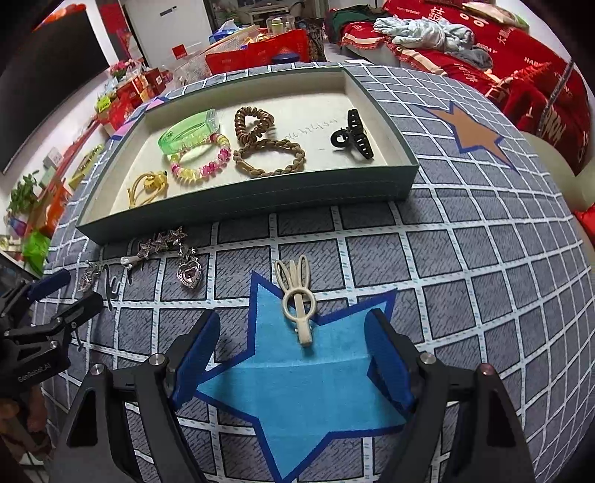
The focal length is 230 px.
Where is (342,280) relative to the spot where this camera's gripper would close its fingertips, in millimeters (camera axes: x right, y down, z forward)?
(29, -21, 4)

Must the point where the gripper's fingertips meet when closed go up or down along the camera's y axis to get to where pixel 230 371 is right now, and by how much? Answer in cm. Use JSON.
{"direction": "down", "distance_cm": 3.1}

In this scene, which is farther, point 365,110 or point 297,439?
point 365,110

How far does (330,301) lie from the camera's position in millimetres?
128

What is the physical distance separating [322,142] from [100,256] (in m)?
0.238

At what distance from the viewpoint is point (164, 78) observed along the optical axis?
1932 millimetres

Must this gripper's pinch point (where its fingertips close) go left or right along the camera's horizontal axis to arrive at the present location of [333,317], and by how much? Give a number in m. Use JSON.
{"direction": "right", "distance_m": 0.022}

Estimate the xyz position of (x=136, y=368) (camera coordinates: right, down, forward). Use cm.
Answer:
(-5.8, 4.2, 6.3)

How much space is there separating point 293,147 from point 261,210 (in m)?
0.068

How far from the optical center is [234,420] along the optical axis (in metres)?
0.102

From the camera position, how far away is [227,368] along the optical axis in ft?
0.382

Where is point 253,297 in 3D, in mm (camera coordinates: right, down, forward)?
(-23, 26, 135)

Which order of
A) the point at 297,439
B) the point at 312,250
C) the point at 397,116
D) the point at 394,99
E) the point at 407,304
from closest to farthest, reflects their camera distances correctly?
the point at 297,439 → the point at 407,304 → the point at 312,250 → the point at 397,116 → the point at 394,99

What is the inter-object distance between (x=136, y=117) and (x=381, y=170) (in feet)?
1.470

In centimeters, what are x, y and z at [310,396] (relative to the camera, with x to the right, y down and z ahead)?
(1.0, 7.6, 10.5)

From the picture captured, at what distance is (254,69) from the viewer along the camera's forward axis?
321mm

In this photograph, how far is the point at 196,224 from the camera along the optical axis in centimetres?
16.3

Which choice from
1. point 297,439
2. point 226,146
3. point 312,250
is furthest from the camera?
point 226,146

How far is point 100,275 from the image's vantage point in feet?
0.510

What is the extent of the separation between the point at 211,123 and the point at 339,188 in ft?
0.494

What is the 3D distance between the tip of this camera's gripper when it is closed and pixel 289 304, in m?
0.008

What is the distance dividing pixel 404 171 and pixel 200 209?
0.452 feet

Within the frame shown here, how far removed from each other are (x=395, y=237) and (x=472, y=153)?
17.1cm

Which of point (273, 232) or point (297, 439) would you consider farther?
point (273, 232)

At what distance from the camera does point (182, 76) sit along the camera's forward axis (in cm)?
57.9

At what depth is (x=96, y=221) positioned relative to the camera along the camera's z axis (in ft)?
0.453
